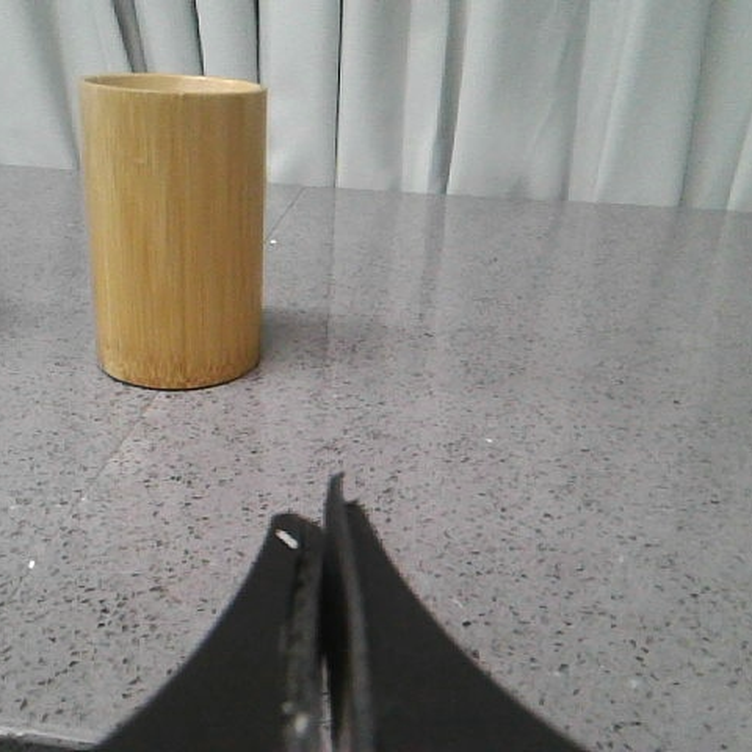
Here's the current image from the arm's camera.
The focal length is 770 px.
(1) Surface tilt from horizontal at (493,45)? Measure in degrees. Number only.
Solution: 87
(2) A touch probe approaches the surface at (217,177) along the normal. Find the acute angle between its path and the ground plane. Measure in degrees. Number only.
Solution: 0
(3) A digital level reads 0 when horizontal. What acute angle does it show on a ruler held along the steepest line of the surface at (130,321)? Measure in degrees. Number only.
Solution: 88
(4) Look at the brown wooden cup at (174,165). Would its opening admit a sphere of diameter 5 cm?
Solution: yes
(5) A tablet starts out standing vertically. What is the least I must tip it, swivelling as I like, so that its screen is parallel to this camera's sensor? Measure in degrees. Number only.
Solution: 26
